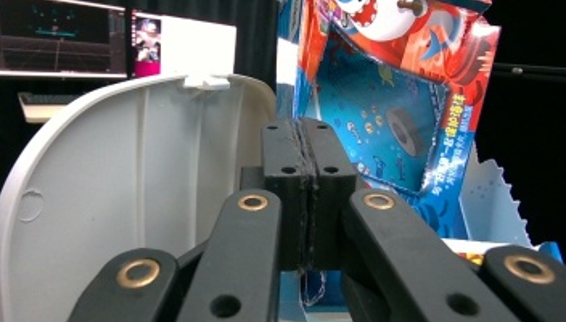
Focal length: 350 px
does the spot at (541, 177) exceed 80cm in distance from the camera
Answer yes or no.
Yes.
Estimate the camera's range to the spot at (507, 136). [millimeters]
1198mm.
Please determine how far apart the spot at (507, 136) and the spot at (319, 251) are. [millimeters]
1342mm.
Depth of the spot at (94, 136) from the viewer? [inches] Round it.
4in.
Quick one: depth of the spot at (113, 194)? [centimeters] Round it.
11cm.
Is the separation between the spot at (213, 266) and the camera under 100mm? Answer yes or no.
Yes.
